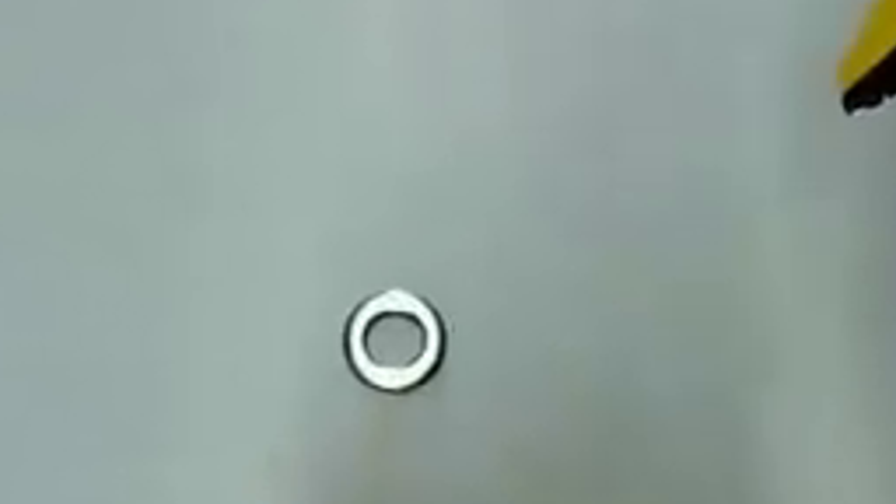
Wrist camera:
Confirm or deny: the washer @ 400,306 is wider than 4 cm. no
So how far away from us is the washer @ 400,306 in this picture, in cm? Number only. 14.7
